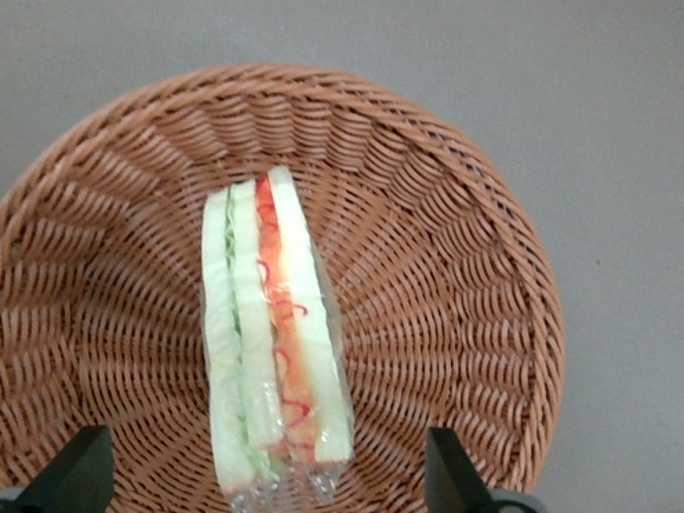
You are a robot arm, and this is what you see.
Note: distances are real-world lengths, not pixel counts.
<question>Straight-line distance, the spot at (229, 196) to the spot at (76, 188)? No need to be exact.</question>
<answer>73 millimeters.</answer>
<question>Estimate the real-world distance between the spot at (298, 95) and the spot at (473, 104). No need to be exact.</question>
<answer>118 millimeters.</answer>
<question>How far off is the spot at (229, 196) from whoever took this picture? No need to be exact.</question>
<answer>256 millimeters.</answer>
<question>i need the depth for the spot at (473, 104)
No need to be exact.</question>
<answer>314 millimeters.</answer>
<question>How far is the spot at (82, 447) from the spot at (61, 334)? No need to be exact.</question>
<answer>176 millimeters.</answer>
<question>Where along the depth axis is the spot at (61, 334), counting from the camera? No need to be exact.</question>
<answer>281 millimeters.</answer>
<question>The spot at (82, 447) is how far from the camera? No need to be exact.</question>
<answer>128 millimeters.</answer>
